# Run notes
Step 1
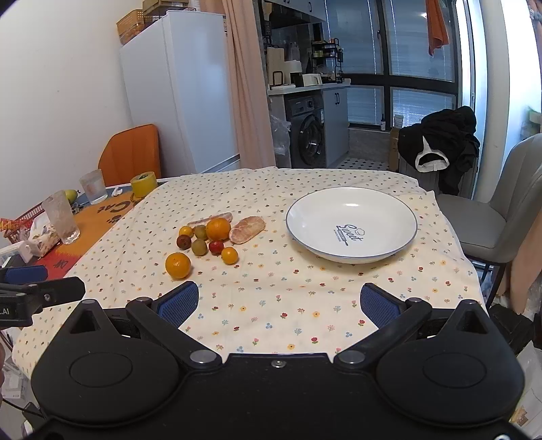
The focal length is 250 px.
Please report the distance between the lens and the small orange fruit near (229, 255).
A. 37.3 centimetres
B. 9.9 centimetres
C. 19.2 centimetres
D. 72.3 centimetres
A

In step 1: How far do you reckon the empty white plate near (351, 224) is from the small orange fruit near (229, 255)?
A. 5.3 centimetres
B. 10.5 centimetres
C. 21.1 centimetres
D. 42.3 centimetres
C

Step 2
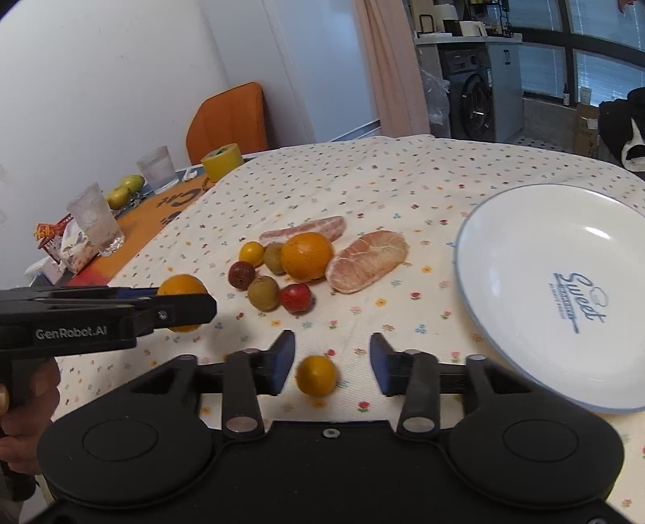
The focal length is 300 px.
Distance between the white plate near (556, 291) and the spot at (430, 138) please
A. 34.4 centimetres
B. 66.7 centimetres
A

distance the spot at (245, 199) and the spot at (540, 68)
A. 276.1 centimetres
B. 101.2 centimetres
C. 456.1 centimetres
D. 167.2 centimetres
A

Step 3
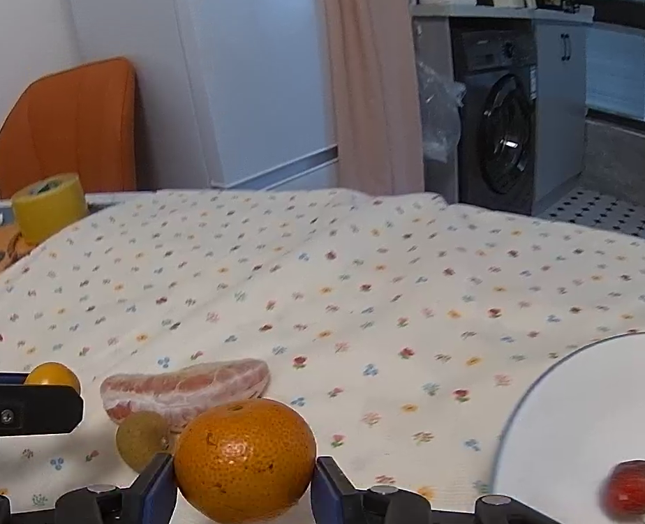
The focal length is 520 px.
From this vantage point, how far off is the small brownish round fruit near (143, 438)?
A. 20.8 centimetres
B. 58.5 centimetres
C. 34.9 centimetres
A

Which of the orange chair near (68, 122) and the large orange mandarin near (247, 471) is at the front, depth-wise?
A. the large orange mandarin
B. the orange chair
A

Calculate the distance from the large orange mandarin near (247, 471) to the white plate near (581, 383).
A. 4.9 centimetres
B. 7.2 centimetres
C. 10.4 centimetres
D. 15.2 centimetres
D

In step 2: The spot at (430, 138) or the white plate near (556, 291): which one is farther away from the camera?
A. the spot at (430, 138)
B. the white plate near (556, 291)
A

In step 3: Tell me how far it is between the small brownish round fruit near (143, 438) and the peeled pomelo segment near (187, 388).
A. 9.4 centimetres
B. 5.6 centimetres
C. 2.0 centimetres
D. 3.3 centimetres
D

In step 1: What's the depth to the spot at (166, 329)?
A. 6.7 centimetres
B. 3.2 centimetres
A

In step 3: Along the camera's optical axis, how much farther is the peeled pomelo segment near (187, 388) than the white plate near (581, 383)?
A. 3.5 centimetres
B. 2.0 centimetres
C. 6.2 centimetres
A

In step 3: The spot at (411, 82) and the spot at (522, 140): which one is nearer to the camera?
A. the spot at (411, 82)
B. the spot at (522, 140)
A

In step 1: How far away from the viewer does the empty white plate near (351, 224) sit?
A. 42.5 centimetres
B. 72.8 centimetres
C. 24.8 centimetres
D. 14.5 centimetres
A

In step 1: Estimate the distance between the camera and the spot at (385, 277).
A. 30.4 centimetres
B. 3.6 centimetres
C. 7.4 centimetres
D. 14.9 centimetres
A

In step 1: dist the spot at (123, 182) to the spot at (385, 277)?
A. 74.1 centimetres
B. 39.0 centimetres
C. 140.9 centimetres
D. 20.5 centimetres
C

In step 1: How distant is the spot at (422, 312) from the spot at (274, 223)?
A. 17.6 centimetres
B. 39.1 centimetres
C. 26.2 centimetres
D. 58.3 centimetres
B

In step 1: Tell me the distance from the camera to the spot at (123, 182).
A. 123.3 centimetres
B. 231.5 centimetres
A

